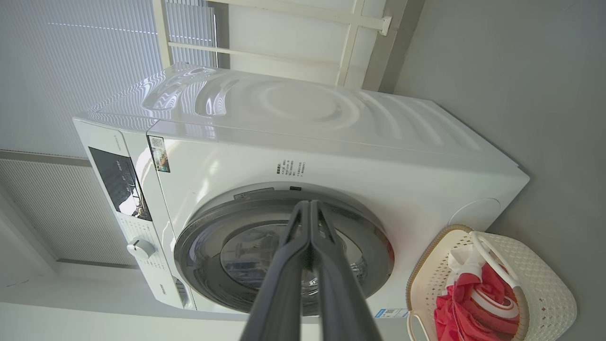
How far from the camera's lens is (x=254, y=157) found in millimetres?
398

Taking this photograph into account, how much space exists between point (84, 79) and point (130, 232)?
128.1 cm

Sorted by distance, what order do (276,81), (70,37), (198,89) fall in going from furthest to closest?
(70,37) > (276,81) > (198,89)

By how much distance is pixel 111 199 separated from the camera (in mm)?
454

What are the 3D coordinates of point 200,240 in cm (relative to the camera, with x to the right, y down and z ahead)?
(-20.1, 10.3, 46.4)

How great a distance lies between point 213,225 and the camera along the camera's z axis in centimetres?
44.2

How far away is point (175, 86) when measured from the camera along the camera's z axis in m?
0.552

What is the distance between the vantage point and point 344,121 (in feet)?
1.694

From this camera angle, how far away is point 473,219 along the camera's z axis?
19.61 inches

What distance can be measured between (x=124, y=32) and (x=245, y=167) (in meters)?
1.282

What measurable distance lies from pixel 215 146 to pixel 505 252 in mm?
525

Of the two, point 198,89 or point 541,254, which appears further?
point 198,89

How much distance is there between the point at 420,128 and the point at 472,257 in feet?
1.017

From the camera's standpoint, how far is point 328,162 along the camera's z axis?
1.325 feet

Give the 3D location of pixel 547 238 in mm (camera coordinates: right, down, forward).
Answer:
(471, 96, 422)

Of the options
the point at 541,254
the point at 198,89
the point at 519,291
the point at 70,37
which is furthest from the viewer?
the point at 70,37

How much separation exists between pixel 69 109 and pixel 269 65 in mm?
1164

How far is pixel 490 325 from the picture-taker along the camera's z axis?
383 millimetres

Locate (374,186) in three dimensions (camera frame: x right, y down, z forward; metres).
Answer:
(0.137, -0.004, 0.437)

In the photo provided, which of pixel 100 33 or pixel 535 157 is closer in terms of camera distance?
pixel 535 157

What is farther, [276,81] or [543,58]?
[276,81]

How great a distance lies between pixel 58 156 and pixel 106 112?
1.553 meters

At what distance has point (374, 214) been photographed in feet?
1.575
